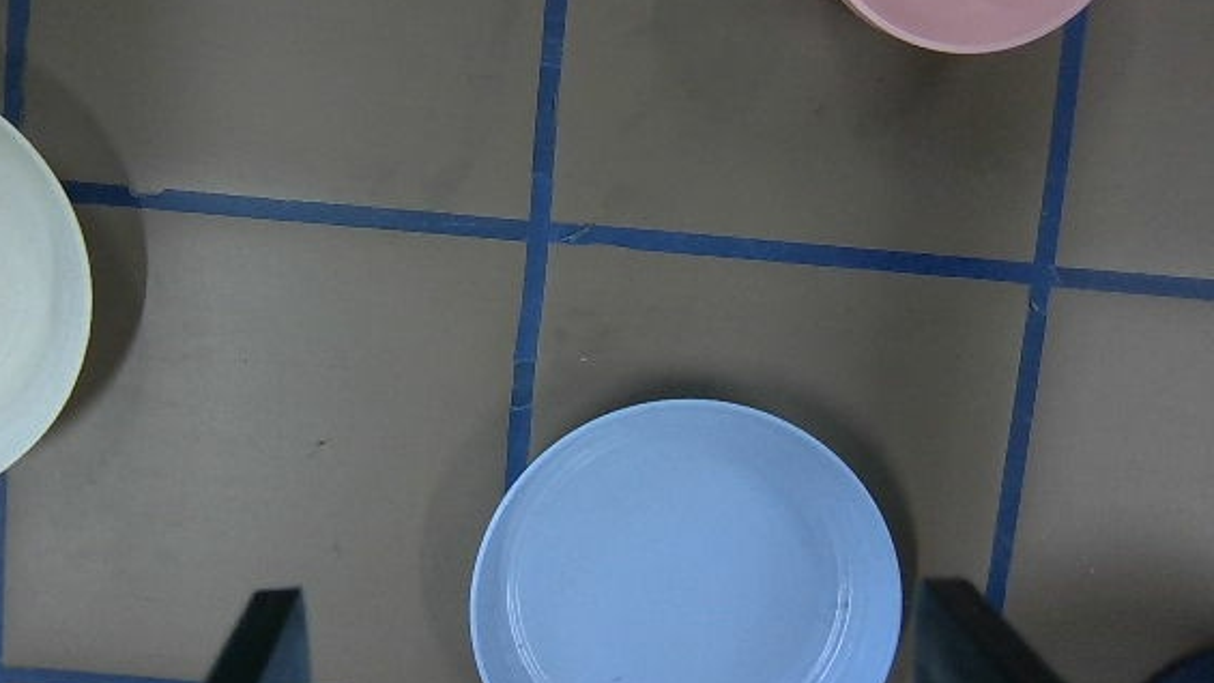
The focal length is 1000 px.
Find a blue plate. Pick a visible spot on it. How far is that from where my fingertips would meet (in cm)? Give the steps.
Where the fingertips would meet: at (604, 606), depth ≈ 16.0 cm
Blue plate: at (688, 585), depth ≈ 48.2 cm
Ahead = object depth − fingertip depth = 48.2 − 16.0 = 32.2 cm
Right of the fingertips ≈ 6.4 cm
Down from the fingertips ≈ 10.6 cm
Distance = √(ahead² + right² + down²) = √(32.2² + 6.4² + 10.6²) = 34.5 cm
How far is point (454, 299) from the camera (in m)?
0.47
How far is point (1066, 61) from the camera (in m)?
0.46
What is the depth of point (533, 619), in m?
0.48
